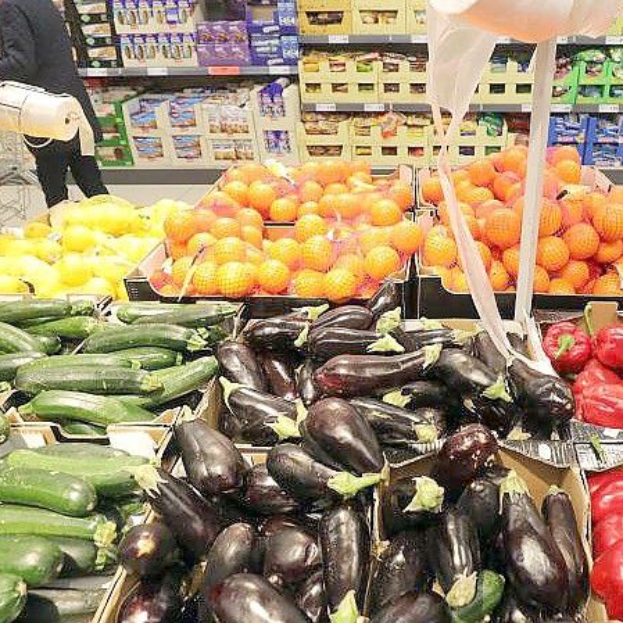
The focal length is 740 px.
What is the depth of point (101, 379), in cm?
100.1
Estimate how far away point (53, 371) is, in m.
1.006
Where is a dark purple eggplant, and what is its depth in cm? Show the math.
Location: (530, 551)
Edge pixels: (508, 475), (551, 612)
Size in the image = √((551 − 508)² + (612 − 475)²) = 144 px
True size ≈ 14.6 cm
Distance = focal length × true size / size in the image = 740 × 14.6 / 144 = 75.0 cm
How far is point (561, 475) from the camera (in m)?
0.902
